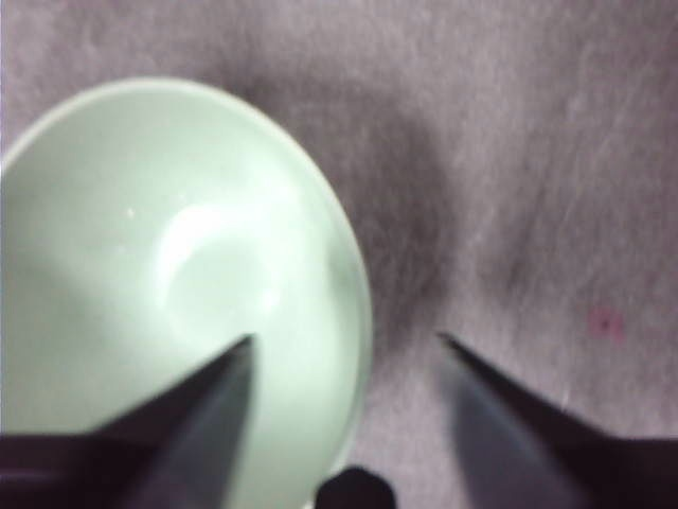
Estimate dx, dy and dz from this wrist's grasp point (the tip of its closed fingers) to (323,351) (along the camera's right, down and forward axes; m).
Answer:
(-0.008, 0.007, 0.027)

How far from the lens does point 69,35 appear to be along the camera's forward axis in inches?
8.44

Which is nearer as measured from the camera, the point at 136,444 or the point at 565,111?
the point at 136,444

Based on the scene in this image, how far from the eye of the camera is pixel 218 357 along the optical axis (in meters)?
0.112

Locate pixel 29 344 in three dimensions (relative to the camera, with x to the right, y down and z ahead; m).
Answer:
(-0.112, 0.032, 0.168)

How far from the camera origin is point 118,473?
6.4 centimetres

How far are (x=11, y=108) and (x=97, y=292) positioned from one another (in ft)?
0.359

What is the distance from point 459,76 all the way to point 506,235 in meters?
0.058

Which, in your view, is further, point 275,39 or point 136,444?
point 275,39

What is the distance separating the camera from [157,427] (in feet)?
0.268

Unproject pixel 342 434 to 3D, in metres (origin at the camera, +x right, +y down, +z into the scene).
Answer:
(-0.001, 0.047, 0.124)

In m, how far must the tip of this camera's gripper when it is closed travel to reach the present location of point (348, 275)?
0.023

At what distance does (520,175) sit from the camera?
160 mm

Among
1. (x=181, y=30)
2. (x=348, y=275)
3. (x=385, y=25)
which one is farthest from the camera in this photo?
(x=181, y=30)

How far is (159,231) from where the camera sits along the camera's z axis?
186mm

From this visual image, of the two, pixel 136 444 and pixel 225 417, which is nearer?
pixel 136 444

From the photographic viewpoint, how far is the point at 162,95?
0.459 ft

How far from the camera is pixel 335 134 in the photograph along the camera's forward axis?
17.8cm

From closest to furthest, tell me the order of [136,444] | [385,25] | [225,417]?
[136,444]
[225,417]
[385,25]

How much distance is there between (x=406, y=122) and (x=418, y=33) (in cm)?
3.2

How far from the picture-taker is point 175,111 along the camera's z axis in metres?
0.145

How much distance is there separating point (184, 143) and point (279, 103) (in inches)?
1.74

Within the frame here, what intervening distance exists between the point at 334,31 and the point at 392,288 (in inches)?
3.88

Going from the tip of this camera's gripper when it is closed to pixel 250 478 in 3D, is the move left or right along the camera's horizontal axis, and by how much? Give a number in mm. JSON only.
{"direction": "left", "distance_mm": 30}

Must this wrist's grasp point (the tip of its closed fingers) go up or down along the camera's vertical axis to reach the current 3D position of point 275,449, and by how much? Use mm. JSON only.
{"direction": "down", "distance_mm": 36}

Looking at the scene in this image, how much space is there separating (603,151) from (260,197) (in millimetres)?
114

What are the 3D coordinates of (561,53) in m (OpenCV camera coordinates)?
(0.070, -0.065, 0.157)
